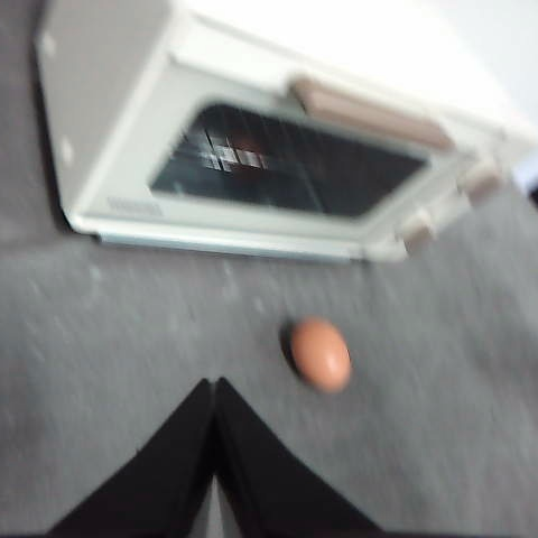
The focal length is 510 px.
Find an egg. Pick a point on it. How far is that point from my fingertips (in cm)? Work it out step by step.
Where the fingertips would meet: pixel (218, 391), depth ≈ 12.3 cm
Egg: pixel (321, 354), depth ≈ 41.0 cm
Forward = object depth - fingertip depth = 41.0 - 12.3 = 28.7 cm
Right of the fingertips ≈ 8.5 cm
Down from the fingertips ≈ 3.9 cm
Distance = √(forward² + right² + down²) = √(28.7² + 8.5² + 3.9²) = 30.2 cm
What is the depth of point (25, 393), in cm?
30.2
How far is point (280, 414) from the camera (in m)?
0.39
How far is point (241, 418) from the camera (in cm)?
9.7
